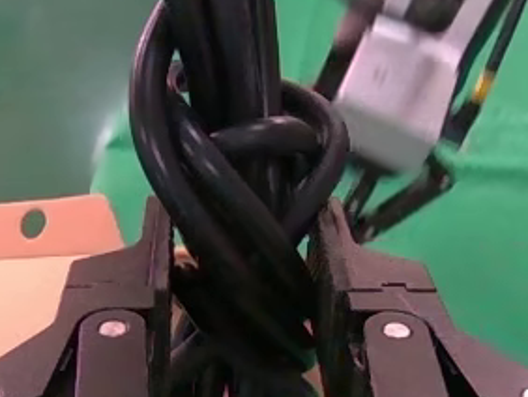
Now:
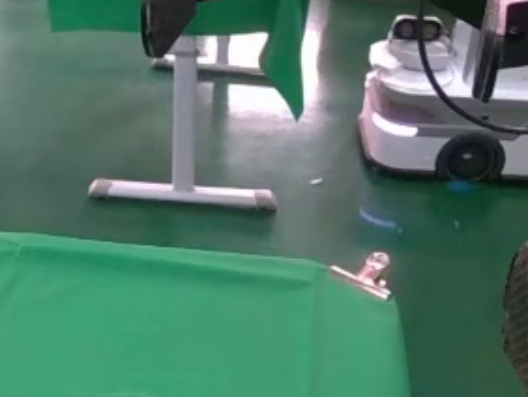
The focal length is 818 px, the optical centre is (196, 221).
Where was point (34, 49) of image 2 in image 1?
out of view
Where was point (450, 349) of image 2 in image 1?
out of view
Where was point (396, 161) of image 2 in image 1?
out of view
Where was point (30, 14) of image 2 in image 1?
out of view
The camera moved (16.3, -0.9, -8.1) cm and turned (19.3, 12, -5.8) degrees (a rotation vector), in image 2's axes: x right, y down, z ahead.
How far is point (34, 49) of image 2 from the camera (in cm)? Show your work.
Same point in image 1: out of view, so can't triangulate
Depth by eye ≈ 336.0 cm
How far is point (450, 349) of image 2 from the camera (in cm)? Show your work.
Same point in image 1: out of view, so can't triangulate
Depth by eye ≈ 192.8 cm
